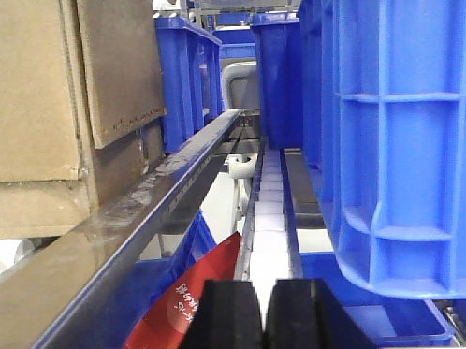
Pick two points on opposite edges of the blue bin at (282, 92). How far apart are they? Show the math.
Actual span: about 16.9 cm
Opposite edges: (274, 13), (288, 147)
Apparent span = sqrt((288 - 274)^2 + (147 - 13)^2) = 135 px
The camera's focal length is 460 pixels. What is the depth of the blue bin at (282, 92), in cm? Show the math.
Distance = focal length * actual span / apparent span = 460 * 16.9 / 135 = 57.6 cm
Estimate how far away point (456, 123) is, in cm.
19.0
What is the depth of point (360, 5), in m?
0.197
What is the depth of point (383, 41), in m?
0.182
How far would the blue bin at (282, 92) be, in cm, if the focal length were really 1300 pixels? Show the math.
Distance = focal length * actual span / apparent span = 1300 * 16.9 / 135 = 162.7 cm
